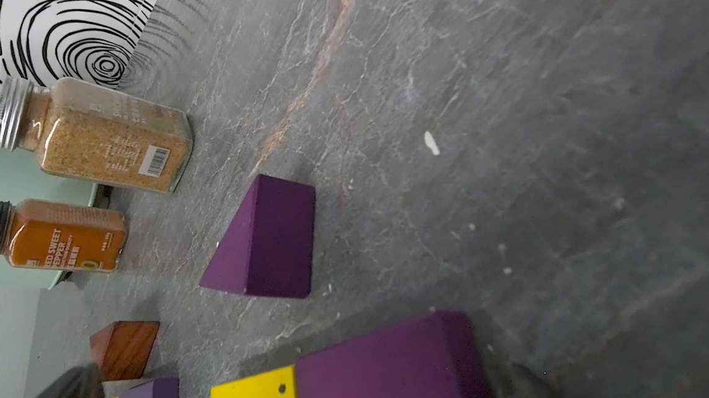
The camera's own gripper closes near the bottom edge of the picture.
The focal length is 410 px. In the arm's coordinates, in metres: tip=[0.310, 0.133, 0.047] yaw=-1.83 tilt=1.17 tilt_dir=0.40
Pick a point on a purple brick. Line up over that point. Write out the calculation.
Purple brick: at (387, 395)
Where the gripper would land: (386, 376)
Gap right in the picture ≈ 0.000 m
Gap up in the picture ≈ -0.004 m
Picture right, in the arm's axes = (cos(yaw), sin(yaw)) = (cos(-1.83), sin(-1.83)) = (-0.256, -0.967)
Picture up, in the arm's axes = (-sin(yaw), cos(yaw)) = (0.967, -0.256)
Move = gap right × picture right + gap up × picture up = 0.000 × (-0.256, -0.967) + (-0.004) × (0.967, -0.256) = (-0.004, 0.001) m
New position = tip + move = (0.310, 0.133) + (-0.004, 0.001) = (0.306, 0.134) m
Length of the move = √((-0.004)² + 0.001²) = 0.004 m
Lined up before the move (within 0.02 m)? 0.004 < 0.02, so yes
